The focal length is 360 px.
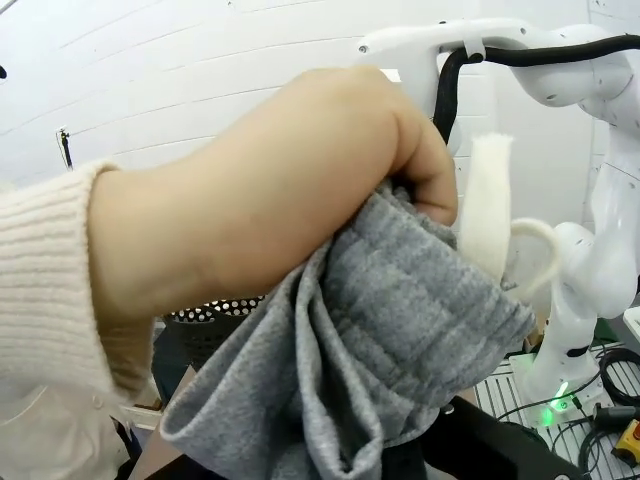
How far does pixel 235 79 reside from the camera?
62.33 inches

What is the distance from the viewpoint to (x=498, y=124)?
149.1cm

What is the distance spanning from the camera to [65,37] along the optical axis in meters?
1.51

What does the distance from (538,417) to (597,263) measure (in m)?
0.39

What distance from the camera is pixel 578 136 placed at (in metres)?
1.41

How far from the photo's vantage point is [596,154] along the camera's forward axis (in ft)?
4.68

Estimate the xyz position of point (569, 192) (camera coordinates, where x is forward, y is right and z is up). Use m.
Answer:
(1.533, 1.287, 0.273)

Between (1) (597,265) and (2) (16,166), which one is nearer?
(1) (597,265)

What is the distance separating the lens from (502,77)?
4.567 feet

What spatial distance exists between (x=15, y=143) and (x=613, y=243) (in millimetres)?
3094

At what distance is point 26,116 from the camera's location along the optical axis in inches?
69.01

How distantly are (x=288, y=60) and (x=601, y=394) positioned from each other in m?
1.73

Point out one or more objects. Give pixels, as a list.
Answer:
- pants [400,339]

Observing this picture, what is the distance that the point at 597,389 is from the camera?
0.64m

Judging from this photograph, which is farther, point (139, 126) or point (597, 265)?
point (139, 126)

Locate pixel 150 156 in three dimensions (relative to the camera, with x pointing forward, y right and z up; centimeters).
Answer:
(179.1, -91.9, 48.7)

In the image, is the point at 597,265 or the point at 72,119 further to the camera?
the point at 72,119

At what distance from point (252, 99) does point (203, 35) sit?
428mm
